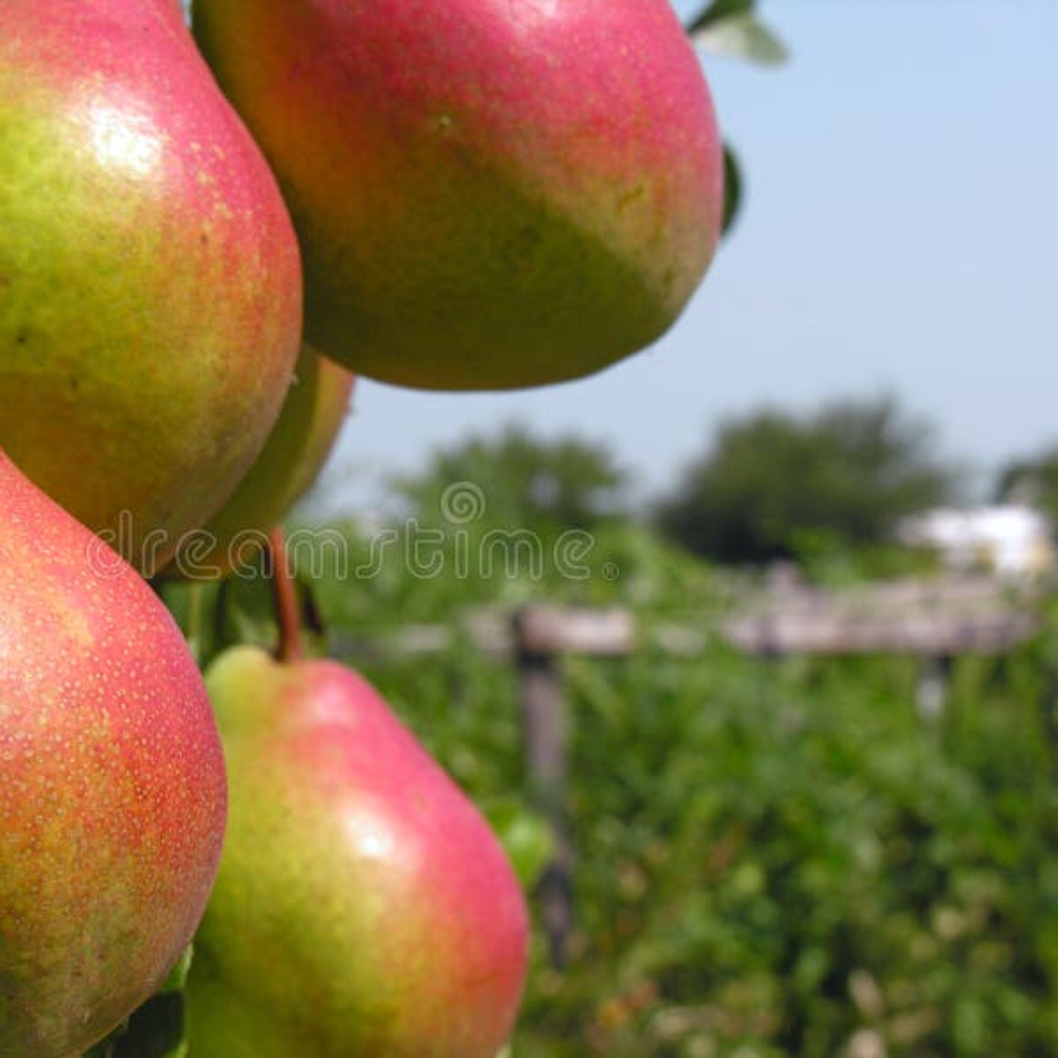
The ripe pear at (274, 471) and the green leaf at (741, 39): distance? Reply in plain English.

They're about 15.4 cm apart.

I need to know which of the ripe pear at (274, 471) and the green leaf at (741, 39) is farther from the camera. Reply in plain English.

I think the green leaf.

